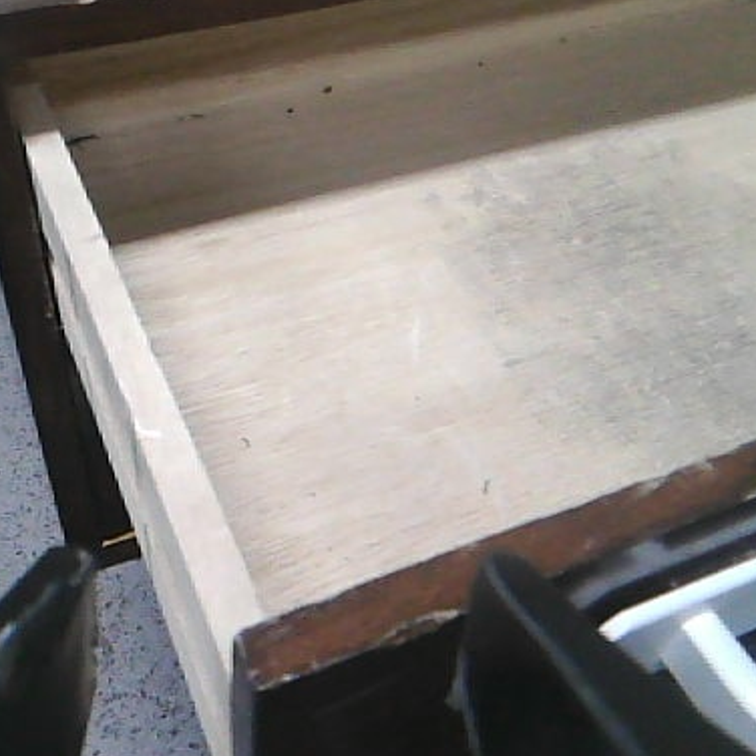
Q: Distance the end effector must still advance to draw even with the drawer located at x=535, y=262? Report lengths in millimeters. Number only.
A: 199
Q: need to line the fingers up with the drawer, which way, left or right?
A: right
